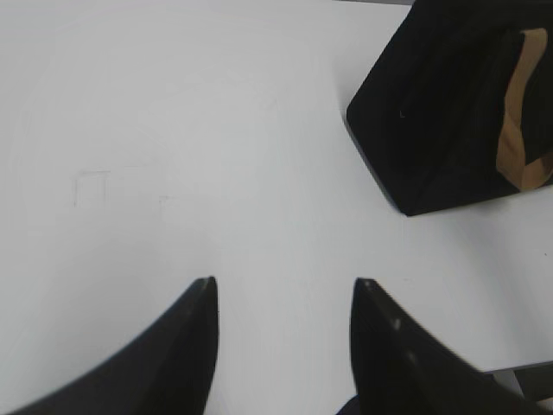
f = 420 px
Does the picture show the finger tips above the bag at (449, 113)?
No

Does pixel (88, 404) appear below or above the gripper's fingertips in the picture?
Below

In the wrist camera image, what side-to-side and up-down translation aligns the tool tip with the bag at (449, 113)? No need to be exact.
Right: 5 inches, up: 1 inch

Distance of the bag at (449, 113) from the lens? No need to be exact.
Roughly 12 inches

